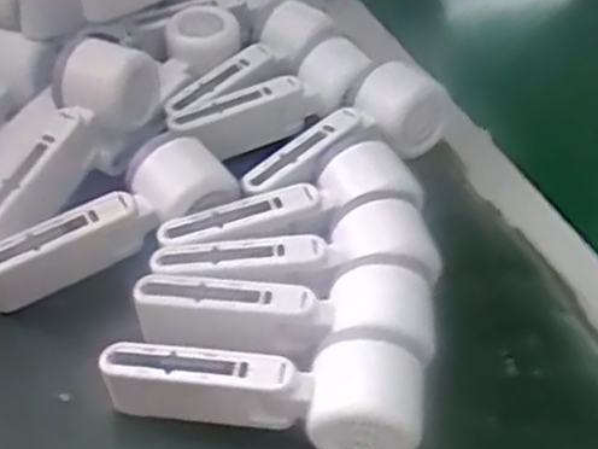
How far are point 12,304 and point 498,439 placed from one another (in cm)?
29.1

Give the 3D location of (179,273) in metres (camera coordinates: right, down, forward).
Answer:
(-0.068, 0.028, 0.455)

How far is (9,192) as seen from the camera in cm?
48.8

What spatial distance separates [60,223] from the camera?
474mm

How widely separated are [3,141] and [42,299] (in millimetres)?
137

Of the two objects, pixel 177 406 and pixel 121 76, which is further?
pixel 121 76

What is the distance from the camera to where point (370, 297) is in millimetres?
445

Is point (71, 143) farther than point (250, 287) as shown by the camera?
Yes

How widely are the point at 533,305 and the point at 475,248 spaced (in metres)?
0.05

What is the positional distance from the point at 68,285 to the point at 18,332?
4.0 centimetres

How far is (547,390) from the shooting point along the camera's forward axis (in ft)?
1.50

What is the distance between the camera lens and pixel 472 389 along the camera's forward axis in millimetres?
445

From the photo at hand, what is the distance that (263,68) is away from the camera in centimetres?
58.3

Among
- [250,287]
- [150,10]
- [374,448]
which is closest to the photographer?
[374,448]

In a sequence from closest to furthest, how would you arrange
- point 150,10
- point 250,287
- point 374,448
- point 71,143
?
point 374,448, point 250,287, point 71,143, point 150,10

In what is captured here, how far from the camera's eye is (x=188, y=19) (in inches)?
23.58

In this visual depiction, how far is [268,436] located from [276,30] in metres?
0.32

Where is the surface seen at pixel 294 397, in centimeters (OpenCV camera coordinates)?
(-0.2, 8.9, 40.8)

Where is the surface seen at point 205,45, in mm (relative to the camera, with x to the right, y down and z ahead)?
(-68, -129, 596)

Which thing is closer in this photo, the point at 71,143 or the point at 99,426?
the point at 99,426

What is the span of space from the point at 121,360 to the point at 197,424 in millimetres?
54

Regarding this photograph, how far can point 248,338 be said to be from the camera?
1.447ft

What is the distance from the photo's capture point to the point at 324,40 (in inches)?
23.40
